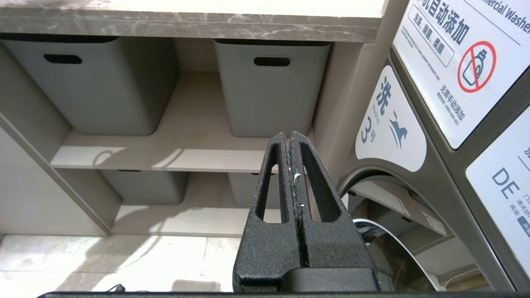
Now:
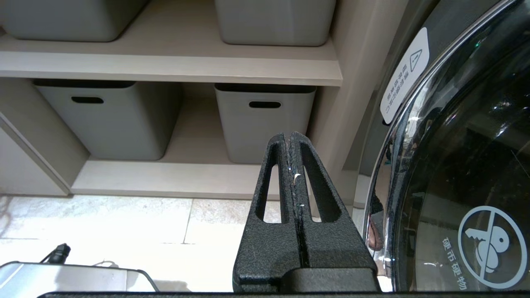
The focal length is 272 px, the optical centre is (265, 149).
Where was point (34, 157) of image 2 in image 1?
[89, 212]
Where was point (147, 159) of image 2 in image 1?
[169, 204]
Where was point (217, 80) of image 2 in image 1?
[229, 169]
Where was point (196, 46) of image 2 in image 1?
[213, 138]
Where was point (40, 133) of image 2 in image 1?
[93, 194]
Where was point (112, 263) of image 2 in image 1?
[145, 291]
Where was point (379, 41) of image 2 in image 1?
[337, 162]
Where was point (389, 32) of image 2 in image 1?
[342, 159]
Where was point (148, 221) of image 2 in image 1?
[173, 256]
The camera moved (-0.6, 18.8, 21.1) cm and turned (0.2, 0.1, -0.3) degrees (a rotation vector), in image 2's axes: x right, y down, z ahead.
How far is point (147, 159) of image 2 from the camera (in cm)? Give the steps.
Same point in image 1: (169, 204)
Lens distortion: small
Corrected for the turn = (169, 204) rotated by (-0.2, -0.1, 0.3) degrees = (168, 205)
Parallax in y = 205 − 159 = 46 px
Pixels from centre = 205 − 149 = 56 px
Depth = (focal length × move down − pixels from centre × move ahead) / parallax = (272 × 18.8 − 56 × 21.1) / 46 = (5113.6 − 1181.6) / 46 = 3932 / 46 = 85.5 cm
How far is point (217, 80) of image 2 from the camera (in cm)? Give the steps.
Same point in image 1: (229, 169)
Lens distortion: small
Corrected for the turn = (229, 169) rotated by (-0.2, -0.1, 0.3) degrees = (228, 170)
Parallax in y = 170 − 80 = 90 px
Pixels from centre = 170 − 149 = 21 px
Depth = (focal length × move down − pixels from centre × move ahead) / parallax = (272 × 18.8 − 21 × 21.1) / 90 = (5113.6 − 443.1) / 90 = 4670.5 / 90 = 51.9 cm
